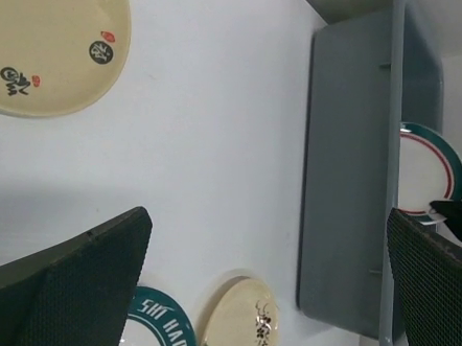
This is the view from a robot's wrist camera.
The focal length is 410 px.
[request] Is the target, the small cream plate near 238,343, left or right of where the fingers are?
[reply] left
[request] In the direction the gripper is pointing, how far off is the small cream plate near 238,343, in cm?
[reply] 6.2 cm
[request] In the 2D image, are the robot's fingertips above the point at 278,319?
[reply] yes
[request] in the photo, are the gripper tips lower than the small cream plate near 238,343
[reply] no
